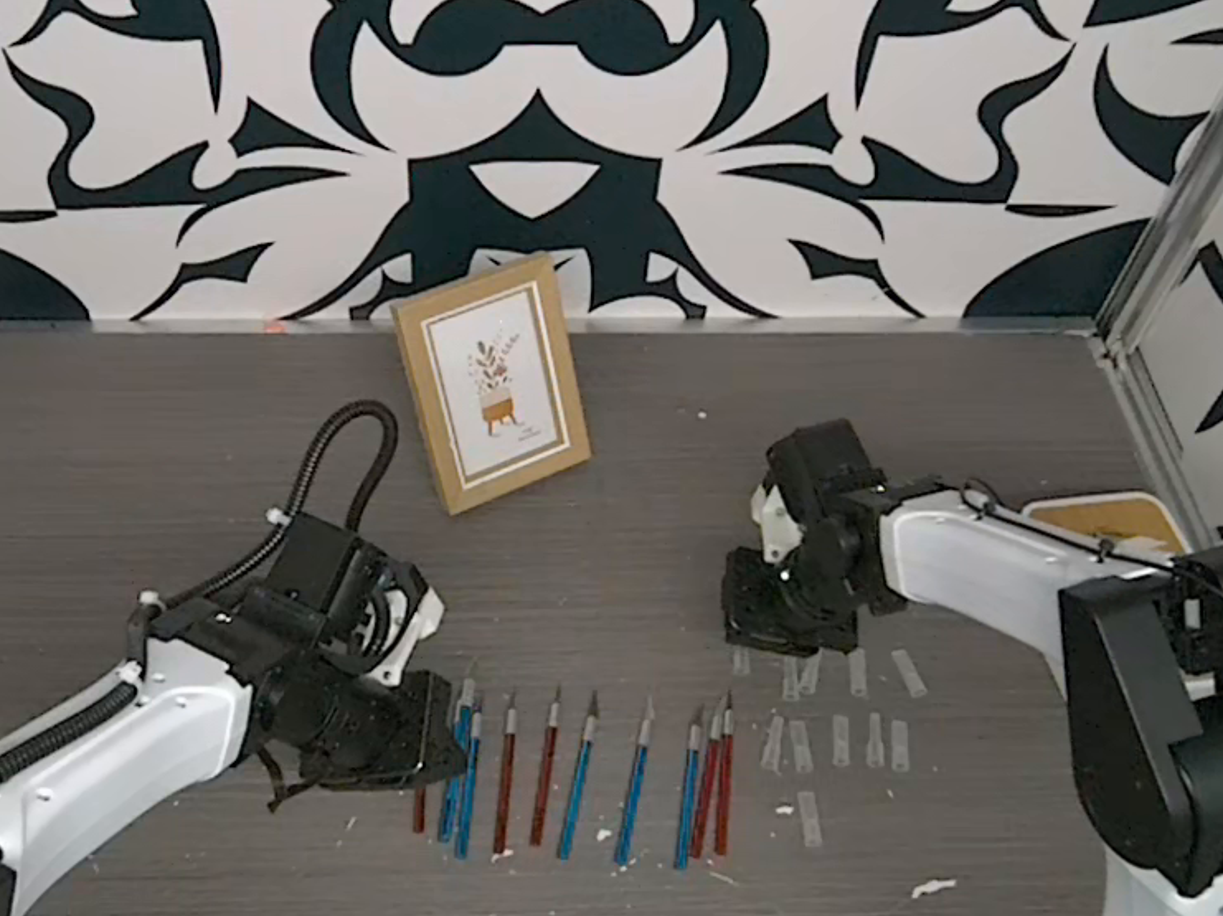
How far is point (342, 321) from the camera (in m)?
1.270
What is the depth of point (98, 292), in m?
1.245
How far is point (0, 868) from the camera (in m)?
0.454
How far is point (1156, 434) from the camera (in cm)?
122.1
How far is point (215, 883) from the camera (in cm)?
88.6
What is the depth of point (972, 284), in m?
1.244
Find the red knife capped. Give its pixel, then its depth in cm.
(538, 811), 91.9 cm
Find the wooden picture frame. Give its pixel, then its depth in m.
(489, 367), 1.062 m
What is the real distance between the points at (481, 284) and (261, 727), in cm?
49.0
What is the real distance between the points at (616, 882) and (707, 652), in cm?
20.3
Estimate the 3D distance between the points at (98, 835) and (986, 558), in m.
0.459
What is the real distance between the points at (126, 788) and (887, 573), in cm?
45.2
